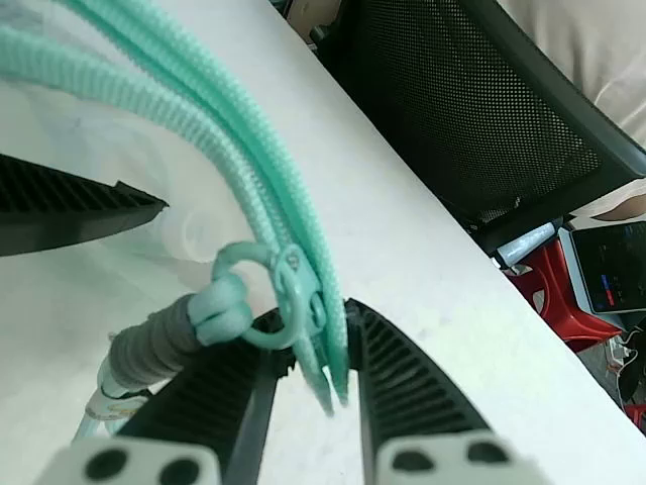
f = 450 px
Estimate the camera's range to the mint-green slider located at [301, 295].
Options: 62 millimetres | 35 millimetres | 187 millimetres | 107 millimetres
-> 107 millimetres
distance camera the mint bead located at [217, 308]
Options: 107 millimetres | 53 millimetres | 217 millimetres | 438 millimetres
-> 107 millimetres
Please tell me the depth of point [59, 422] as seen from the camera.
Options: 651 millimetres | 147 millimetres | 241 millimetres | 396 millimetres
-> 241 millimetres
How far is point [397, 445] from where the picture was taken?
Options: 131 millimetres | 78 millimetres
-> 78 millimetres
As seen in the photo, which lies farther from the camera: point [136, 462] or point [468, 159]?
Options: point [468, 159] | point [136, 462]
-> point [468, 159]
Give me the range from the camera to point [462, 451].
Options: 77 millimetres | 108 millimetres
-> 77 millimetres
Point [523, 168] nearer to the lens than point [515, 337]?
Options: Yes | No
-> No
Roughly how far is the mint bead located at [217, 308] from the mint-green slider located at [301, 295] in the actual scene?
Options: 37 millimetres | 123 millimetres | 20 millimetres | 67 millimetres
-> 20 millimetres
